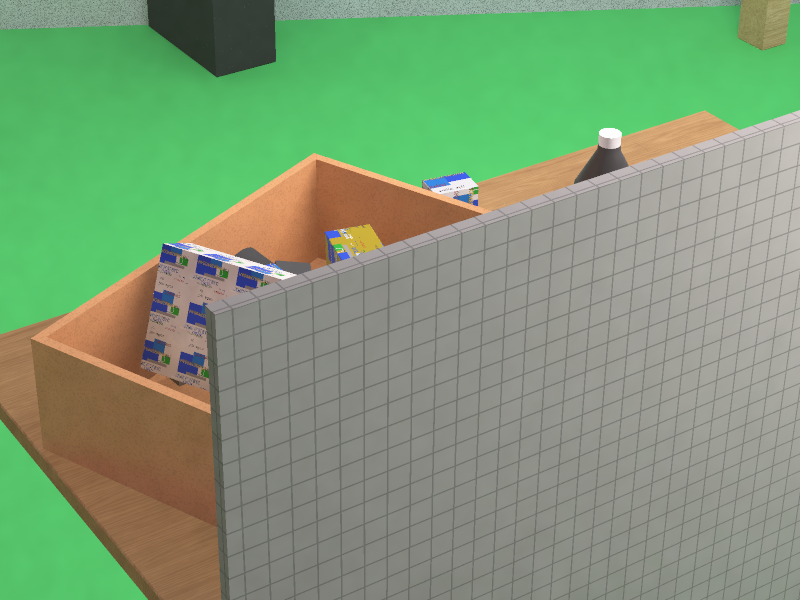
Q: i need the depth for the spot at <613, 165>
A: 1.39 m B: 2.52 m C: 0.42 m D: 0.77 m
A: B
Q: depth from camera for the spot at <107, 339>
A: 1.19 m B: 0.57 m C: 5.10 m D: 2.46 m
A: D
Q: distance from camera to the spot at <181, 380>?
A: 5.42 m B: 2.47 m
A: B
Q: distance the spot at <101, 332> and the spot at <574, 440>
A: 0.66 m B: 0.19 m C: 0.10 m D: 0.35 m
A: A
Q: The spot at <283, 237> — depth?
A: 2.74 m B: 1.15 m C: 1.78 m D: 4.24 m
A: A
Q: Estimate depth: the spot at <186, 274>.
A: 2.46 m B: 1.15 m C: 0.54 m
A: A
